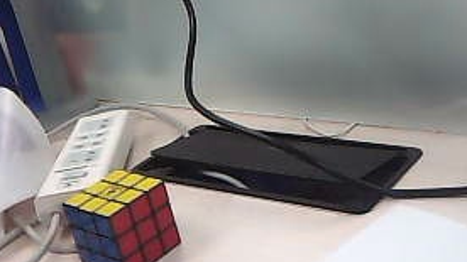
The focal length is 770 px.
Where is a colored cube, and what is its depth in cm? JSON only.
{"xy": [124, 227], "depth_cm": 57.2}
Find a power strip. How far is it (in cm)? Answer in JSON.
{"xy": [100, 139], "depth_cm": 74.9}
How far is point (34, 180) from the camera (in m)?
0.700
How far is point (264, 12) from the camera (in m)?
0.763
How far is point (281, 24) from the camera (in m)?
0.759
